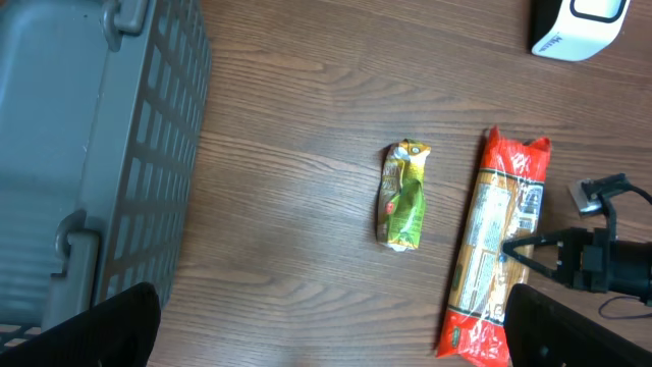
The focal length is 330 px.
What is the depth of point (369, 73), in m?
0.447
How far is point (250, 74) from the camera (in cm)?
43.0
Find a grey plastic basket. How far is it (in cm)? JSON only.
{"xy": [103, 105], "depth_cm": 17.7}
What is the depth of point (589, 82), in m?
0.483
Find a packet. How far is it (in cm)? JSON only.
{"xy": [401, 200], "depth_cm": 39.4}
